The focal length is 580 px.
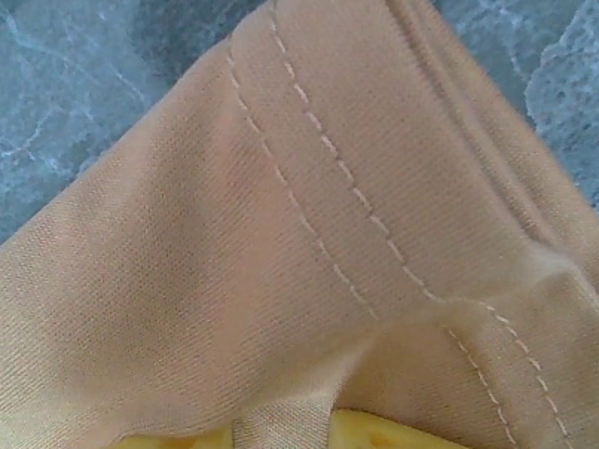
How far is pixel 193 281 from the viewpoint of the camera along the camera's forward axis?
0.08m

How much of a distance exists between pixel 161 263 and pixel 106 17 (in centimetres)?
3.1

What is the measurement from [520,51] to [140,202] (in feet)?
0.17

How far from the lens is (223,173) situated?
72 millimetres

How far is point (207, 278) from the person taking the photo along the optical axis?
0.08m

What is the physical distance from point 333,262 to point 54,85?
42 millimetres

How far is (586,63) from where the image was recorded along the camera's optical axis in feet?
0.23

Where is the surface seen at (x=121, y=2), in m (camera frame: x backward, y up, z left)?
(-0.069, 0.027, 0.022)

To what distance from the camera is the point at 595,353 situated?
0.253 feet

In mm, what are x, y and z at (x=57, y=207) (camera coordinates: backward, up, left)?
(-76, 2, 32)

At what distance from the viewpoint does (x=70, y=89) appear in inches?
2.89

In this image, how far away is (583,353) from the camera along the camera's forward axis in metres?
0.08

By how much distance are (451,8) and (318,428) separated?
0.06 m

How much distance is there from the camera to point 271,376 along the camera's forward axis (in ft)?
0.26

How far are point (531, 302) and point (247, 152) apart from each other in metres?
0.04

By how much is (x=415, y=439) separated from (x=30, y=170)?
0.209ft

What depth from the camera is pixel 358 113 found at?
6.8cm

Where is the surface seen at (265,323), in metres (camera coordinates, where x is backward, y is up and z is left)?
(-0.075, -0.013, 0.004)
